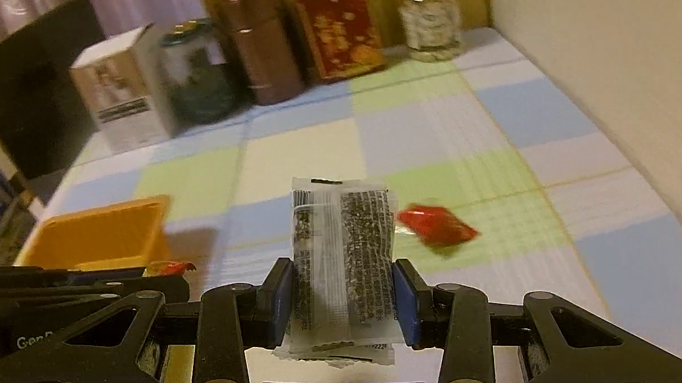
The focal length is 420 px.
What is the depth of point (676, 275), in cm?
27.1
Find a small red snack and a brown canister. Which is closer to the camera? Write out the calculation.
Small red snack: at (439, 229), depth ≈ 35.5 cm
Brown canister: at (251, 10), depth ≈ 60.7 cm
Comparison: 35.5 < 60.7
Answer: small red snack
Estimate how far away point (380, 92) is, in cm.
63.3
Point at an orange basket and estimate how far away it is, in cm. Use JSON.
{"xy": [117, 236], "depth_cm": 45.6}
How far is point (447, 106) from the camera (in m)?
0.560
